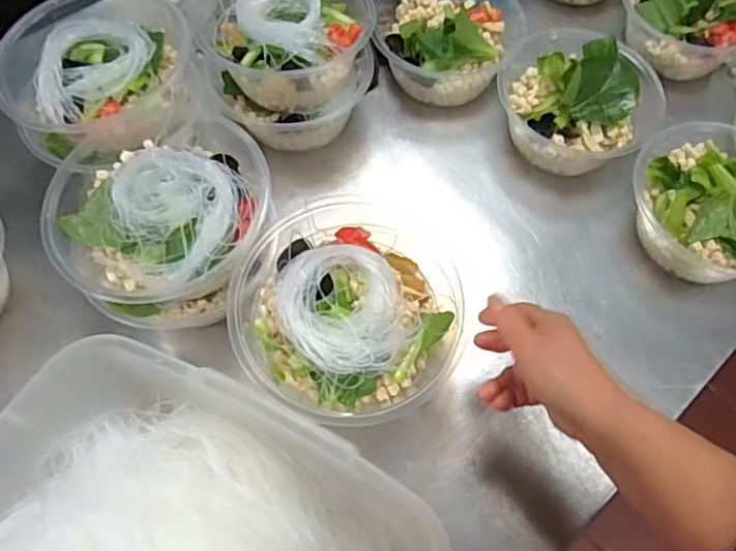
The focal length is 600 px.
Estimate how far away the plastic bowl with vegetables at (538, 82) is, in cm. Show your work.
Endpoints: (499, 99), (665, 99)
Actual span ≈ 17.7 cm
Apparent span = 665 − 499 = 166 px
Depth = focal length × actual span ÷ apparent span = 600 × 17.7 ÷ 166 = 64.0 cm
